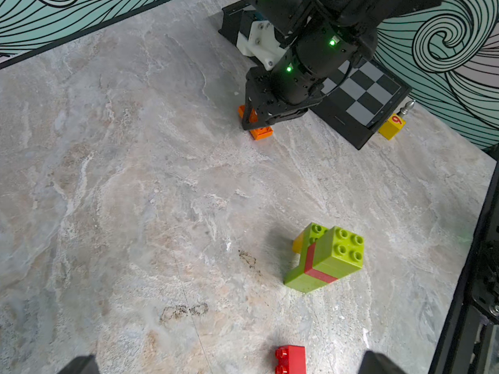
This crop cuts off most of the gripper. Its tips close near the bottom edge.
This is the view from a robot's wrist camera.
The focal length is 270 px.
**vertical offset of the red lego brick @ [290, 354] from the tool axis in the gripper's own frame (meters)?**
Down by 0.170 meters.

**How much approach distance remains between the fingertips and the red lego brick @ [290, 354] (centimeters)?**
13.2 centimeters.

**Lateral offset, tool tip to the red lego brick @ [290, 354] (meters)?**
Right by 0.067 meters.

